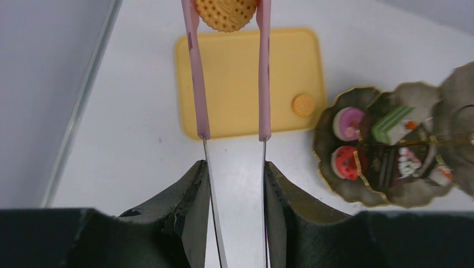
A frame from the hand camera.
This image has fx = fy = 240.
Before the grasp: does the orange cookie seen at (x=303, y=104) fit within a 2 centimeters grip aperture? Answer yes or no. no
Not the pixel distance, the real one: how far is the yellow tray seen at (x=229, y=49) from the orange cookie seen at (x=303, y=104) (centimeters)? around 19.8 centimeters
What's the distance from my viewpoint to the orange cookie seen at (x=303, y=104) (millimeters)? around 519 millimeters
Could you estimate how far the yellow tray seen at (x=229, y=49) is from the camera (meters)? around 0.522 meters
